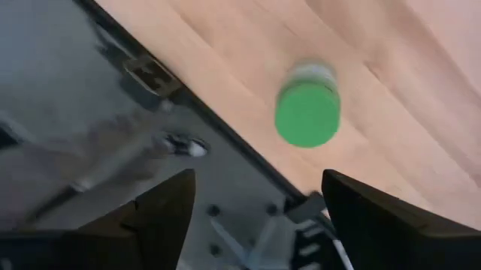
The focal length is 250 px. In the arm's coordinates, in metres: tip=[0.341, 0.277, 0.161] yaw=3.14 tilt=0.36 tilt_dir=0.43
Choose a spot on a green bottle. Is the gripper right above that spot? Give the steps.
Green bottle: pixel (308, 112)
Going straight down, the gripper lands at: (286, 117)
Gap right in the picture ≈ 0.014 m
Gap up in the picture ≈ 0.005 m
Picture right, in the arm's axes = (cos(yaw), sin(yaw)) = (cos(3.14), sin(3.14)) = (-1.000, 0.002)
Picture up, in the arm's axes = (-sin(yaw), cos(yaw)) = (-0.002, -1.000)
Move = gap right × picture right + gap up × picture up = 0.014 × (-1.000, 0.002) + 0.005 × (-0.002, -1.000) = (-0.014, -0.005) m
Target = tip + move = (0.341, 0.277) + (-0.014, -0.005) = (0.327, 0.272) m
Length of the move = √((-0.014)² + (-0.005)²) = 0.015 m
Lined up (within 0.02 m)? 0.015 < 0.02, so yes
